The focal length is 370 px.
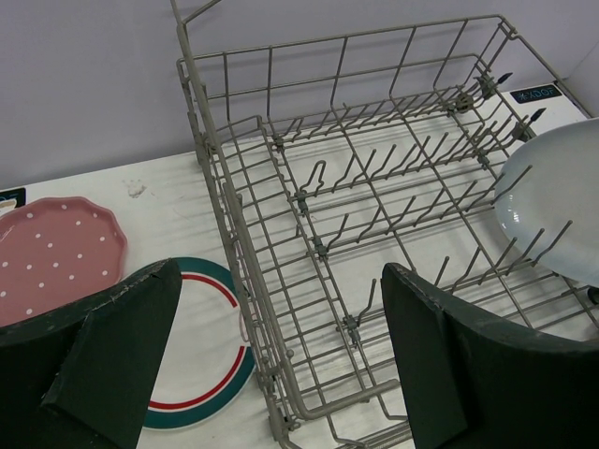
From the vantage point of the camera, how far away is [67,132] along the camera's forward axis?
48.8 cm

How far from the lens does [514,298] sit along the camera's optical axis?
486 millimetres

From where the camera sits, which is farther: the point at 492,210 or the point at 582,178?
the point at 492,210

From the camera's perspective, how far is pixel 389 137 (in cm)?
61.7

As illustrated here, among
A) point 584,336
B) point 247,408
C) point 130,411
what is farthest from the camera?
point 584,336

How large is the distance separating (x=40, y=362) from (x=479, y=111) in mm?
771

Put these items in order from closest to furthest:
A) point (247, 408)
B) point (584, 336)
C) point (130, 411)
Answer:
point (130, 411) < point (247, 408) < point (584, 336)

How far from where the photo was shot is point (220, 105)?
20.80 inches

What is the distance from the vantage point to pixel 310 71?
53.2 cm

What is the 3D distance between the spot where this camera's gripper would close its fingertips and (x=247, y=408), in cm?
32.7

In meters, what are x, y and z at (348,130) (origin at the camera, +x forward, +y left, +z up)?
(0.620, -0.095, 0.165)

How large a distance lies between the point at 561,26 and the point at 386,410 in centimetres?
68.3

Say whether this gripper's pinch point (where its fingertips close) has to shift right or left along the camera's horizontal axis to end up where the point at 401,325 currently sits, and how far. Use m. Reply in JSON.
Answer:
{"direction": "right", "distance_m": 0.042}

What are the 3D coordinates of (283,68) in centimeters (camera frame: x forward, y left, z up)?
(51.3, 1.3, 22.4)

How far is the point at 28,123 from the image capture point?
0.458 meters

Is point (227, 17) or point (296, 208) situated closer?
point (227, 17)

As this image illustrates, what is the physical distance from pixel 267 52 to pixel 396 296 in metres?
0.443

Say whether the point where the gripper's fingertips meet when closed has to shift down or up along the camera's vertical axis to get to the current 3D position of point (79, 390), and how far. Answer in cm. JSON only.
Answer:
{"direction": "down", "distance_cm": 2.0}

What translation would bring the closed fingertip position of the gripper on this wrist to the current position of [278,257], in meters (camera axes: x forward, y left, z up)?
(0.346, 0.014, -0.023)

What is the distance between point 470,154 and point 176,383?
551 mm

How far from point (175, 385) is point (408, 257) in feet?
1.090

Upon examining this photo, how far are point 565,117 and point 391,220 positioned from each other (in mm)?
459

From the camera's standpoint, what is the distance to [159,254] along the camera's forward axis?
0.496 meters

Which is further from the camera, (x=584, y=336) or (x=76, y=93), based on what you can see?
(x=584, y=336)

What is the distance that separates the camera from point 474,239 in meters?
0.536

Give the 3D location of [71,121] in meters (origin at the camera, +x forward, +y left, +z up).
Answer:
(0.476, 0.289, 0.140)

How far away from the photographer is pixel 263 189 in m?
0.546
